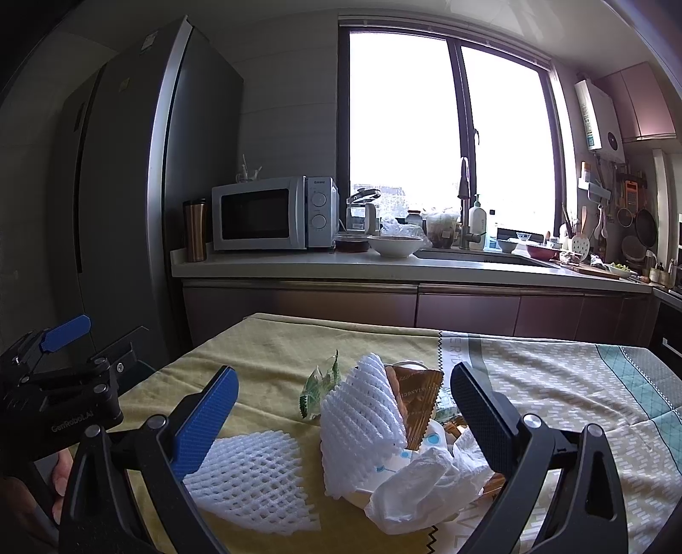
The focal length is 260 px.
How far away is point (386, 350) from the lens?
1.316 ft

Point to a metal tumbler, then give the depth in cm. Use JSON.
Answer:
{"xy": [195, 230], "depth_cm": 71.8}

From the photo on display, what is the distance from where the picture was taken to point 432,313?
2.267 feet

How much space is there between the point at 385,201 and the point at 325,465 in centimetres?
122.2

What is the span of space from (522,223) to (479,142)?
1.744 feet

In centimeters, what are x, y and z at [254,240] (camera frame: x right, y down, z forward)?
(-30.5, -19.3, 85.7)

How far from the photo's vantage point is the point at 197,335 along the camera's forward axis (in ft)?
2.529

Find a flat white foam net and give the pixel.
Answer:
[260, 477]

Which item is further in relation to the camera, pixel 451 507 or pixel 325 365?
pixel 325 365

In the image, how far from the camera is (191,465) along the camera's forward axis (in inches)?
2.37

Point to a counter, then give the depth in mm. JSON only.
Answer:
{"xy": [384, 268], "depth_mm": 670}

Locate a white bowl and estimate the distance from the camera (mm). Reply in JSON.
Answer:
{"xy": [394, 246], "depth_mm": 777}

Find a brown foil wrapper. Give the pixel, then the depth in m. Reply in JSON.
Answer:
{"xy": [420, 399], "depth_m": 0.168}

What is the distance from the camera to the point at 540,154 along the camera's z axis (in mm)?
1097

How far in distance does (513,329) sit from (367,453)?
748mm

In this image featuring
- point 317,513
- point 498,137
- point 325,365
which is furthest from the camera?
point 498,137

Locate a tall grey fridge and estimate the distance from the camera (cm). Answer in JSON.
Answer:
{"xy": [140, 192], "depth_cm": 55.6}

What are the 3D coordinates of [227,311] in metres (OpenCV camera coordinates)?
(-0.345, 0.047, 0.734)

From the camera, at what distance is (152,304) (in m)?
0.648

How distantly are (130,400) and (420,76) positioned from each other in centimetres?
173.3

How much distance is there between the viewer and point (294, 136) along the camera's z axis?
1081 mm

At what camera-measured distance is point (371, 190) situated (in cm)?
106.9

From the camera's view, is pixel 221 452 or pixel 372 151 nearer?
pixel 221 452
